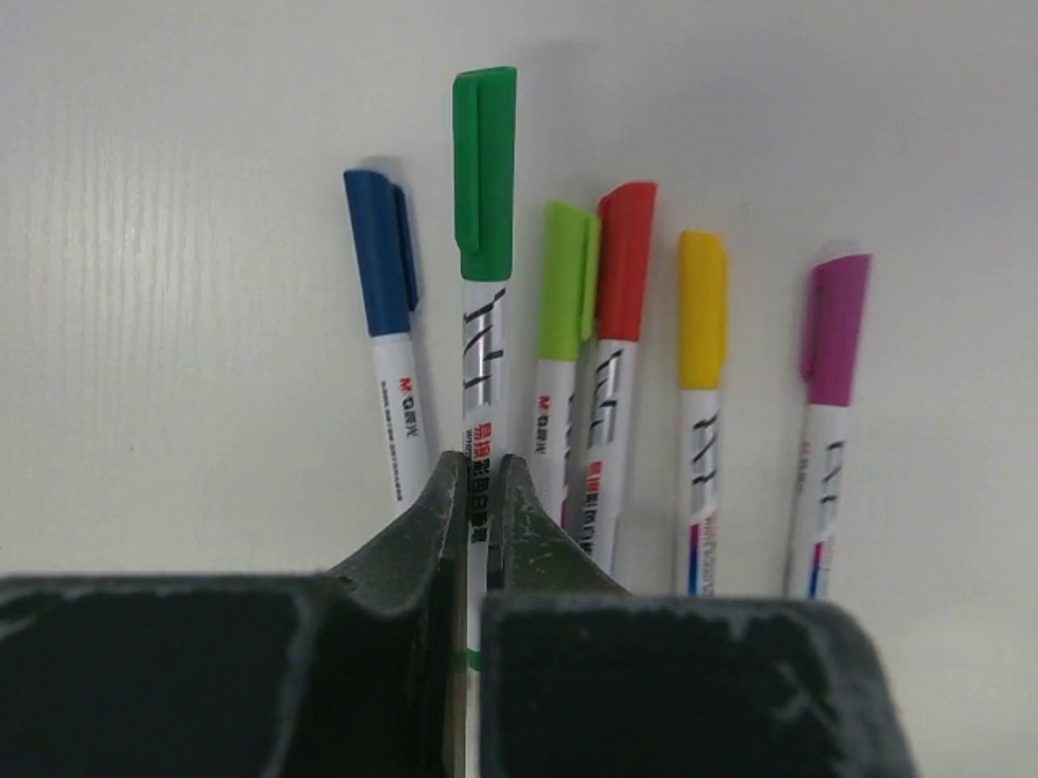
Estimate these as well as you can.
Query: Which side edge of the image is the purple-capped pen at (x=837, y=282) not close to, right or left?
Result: left
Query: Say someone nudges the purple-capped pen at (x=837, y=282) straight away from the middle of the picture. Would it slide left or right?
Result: right
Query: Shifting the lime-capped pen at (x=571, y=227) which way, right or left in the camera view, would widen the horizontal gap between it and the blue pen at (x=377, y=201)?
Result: right
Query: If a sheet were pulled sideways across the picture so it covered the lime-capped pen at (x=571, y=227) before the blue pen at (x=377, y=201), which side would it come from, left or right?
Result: right
